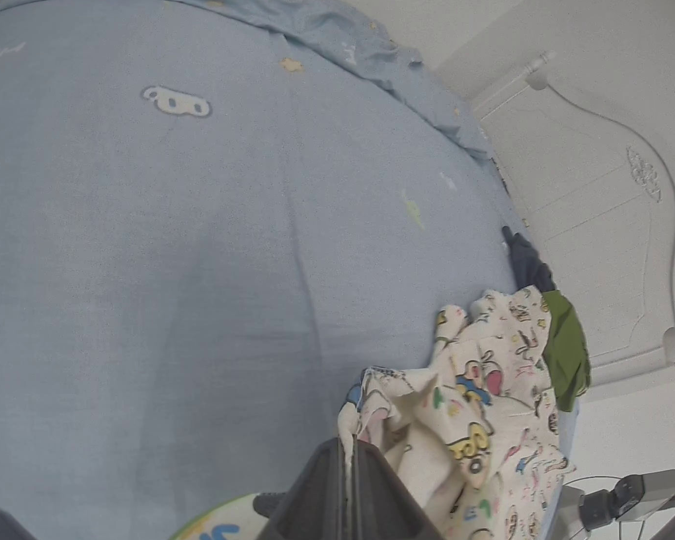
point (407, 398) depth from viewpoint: 113 millimeters
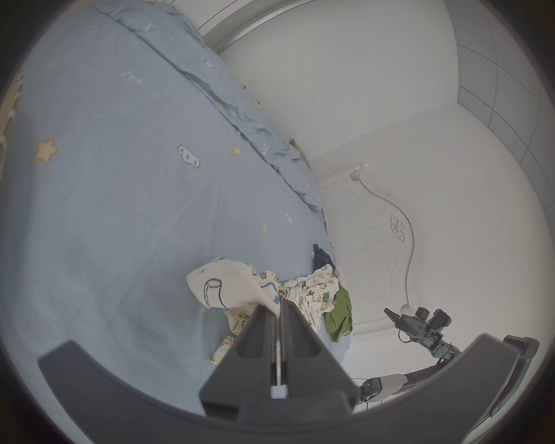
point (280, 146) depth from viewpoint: 655 millimeters
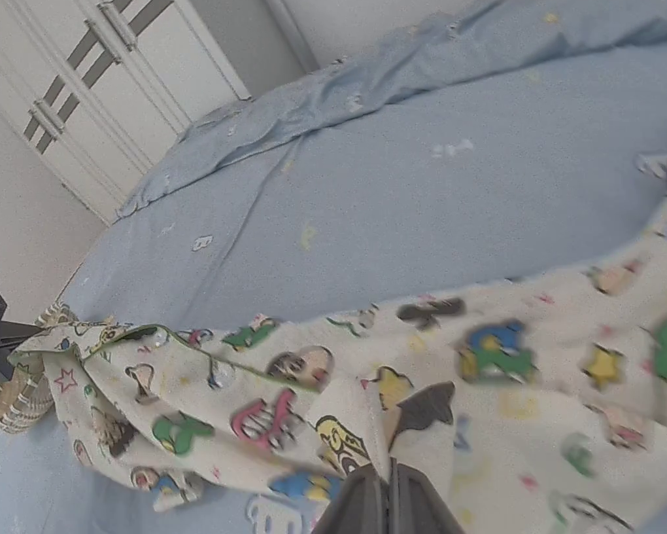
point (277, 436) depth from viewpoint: 177 millimeters
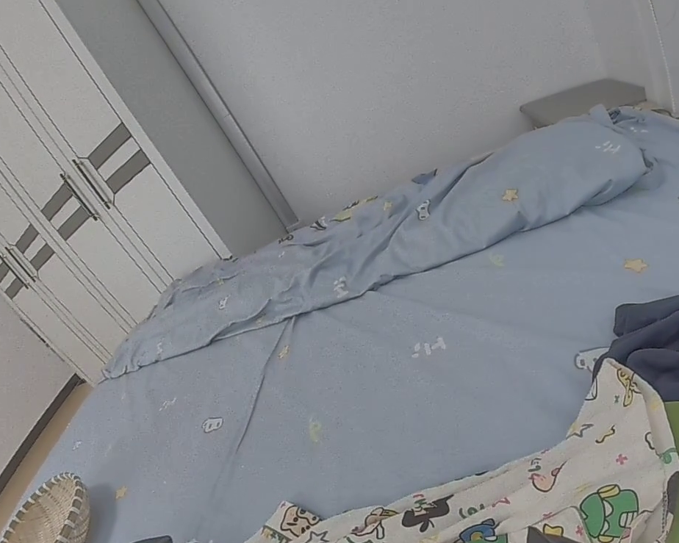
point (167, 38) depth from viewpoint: 1534 millimeters
